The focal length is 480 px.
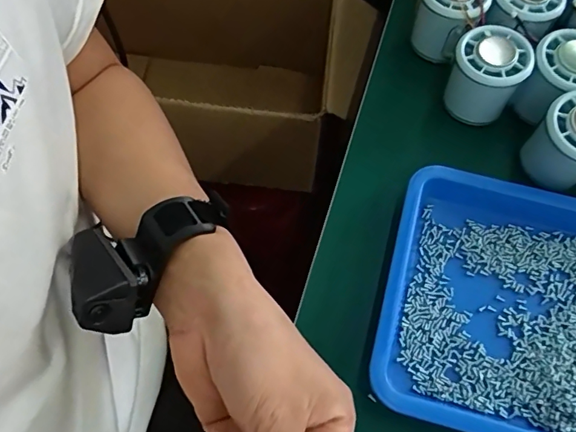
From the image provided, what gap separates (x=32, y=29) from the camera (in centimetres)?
22.3

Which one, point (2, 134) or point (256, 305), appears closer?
point (2, 134)

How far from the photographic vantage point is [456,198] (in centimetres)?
34.8

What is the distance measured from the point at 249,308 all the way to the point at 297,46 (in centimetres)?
53.8

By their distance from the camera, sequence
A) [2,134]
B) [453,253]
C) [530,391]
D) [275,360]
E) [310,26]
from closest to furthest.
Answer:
[2,134] → [275,360] → [530,391] → [453,253] → [310,26]

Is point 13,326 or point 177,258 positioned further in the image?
point 177,258

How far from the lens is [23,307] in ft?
0.78

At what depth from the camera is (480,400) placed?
0.974 feet

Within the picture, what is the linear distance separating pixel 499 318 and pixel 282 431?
18.2 cm

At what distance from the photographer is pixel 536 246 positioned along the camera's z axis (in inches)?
13.33

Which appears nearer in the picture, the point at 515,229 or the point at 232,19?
the point at 515,229

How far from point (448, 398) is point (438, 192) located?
0.14 metres

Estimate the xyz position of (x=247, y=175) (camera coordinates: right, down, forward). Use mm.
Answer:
(-47, -48, 561)

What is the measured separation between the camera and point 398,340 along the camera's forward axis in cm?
31.5

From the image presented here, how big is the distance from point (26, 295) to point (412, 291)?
0.764 ft

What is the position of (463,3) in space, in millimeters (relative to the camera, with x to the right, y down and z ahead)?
(140, -169, 372)

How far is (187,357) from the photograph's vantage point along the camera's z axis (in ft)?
0.82

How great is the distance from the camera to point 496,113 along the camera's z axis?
371mm

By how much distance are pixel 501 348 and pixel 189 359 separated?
20.3 centimetres

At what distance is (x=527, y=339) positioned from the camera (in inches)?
12.28

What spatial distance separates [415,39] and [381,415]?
1.024ft

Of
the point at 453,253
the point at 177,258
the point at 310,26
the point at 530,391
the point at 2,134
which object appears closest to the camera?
the point at 2,134

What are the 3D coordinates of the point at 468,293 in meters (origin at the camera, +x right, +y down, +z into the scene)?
(0.126, 0.054, 0.328)
